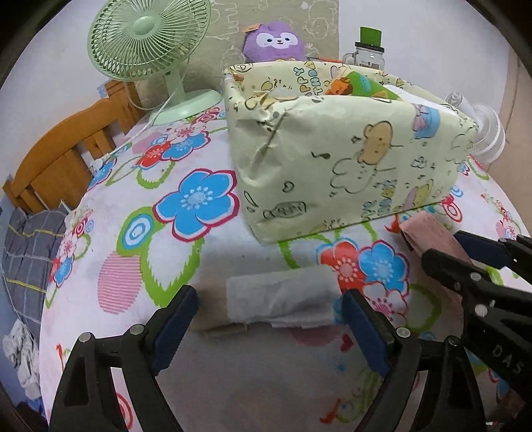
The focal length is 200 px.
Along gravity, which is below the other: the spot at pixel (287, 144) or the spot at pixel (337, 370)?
the spot at pixel (337, 370)
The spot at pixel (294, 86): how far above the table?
70 millimeters
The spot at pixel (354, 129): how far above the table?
87 millimeters
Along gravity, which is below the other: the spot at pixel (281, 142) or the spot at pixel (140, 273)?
the spot at pixel (140, 273)
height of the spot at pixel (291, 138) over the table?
86 millimeters
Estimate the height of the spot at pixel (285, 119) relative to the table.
94 millimeters
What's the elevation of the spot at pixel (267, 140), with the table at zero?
86 millimeters
